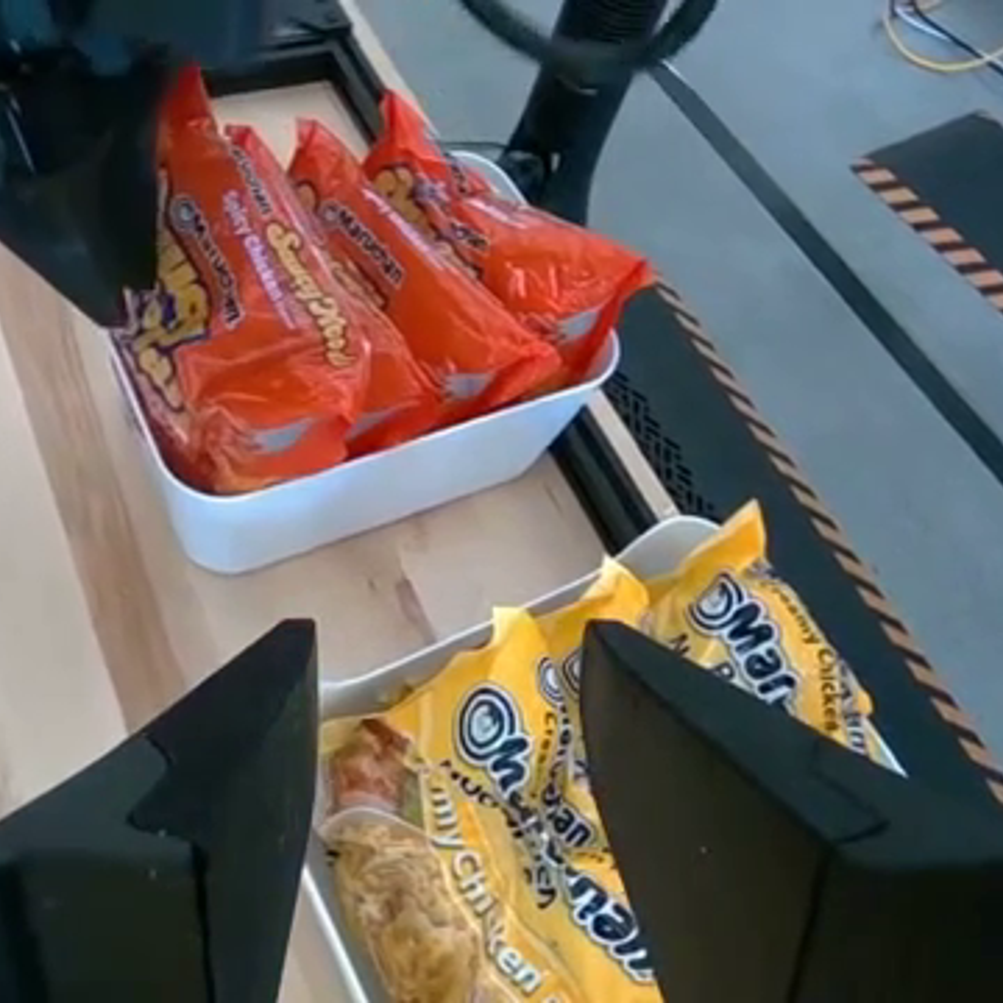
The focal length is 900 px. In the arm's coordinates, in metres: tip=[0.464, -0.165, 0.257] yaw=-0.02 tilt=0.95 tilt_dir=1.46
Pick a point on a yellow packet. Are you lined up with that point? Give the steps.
Yellow packet: pixel (731, 617)
Going straight down, the gripper lands at: (320, 923)
Gap right in the picture ≈ 0.131 m
Gap up in the picture ≈ 0.090 m
Picture right, in the arm's axes = (cos(yaw), sin(yaw)) = (cos(-0.02), sin(-0.02)) = (1.000, -0.020)
Picture up, in the arm's axes = (-sin(yaw), cos(yaw)) = (0.020, 1.000)
Move = gap right × picture right + gap up × picture up = 0.131 × (1.000, -0.020) + 0.090 × (0.020, 1.000) = (0.133, 0.087) m
Goal = tip + move = (0.464, -0.165) + (0.133, 0.087) = (0.597, -0.078) m
Length of the move = √(0.133² + 0.087²) = 0.159 m
Lined up (within 0.02 m)? 0.159 ≥ 0.02, so no
